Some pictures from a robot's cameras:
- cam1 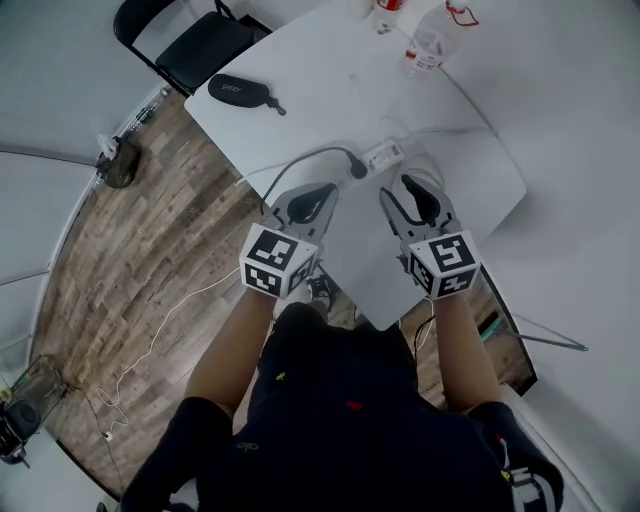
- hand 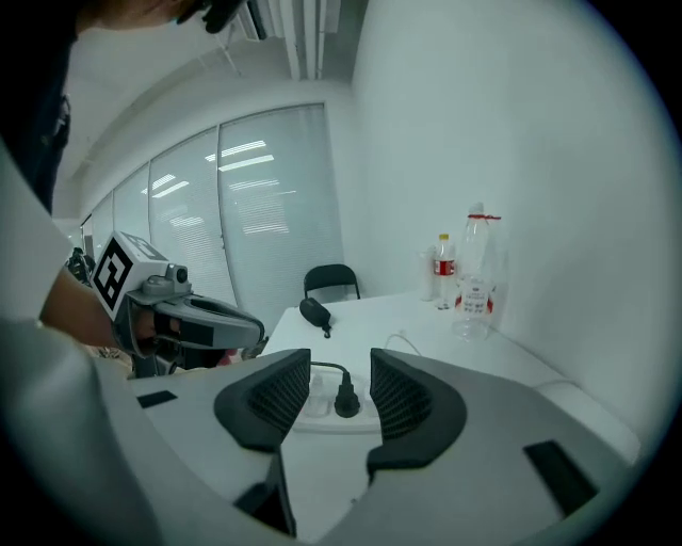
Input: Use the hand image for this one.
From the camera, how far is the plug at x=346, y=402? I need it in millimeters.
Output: Approximately 178 mm.
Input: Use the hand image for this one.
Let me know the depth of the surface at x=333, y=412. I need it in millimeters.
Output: Approximately 186 mm.
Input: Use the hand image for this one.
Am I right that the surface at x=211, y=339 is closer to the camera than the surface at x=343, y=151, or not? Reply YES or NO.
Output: YES.
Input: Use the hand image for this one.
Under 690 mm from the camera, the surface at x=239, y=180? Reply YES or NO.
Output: NO.
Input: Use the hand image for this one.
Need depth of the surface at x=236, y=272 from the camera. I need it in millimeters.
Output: Approximately 1381 mm.
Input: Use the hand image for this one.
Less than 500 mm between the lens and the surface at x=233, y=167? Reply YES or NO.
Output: NO.
